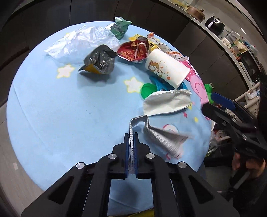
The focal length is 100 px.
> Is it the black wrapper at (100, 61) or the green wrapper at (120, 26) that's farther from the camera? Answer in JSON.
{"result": "green wrapper"}
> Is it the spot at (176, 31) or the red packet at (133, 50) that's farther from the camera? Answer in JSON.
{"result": "spot at (176, 31)"}
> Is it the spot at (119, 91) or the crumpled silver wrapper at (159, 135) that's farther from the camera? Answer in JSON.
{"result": "spot at (119, 91)"}
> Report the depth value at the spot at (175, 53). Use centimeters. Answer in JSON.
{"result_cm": 22.0}
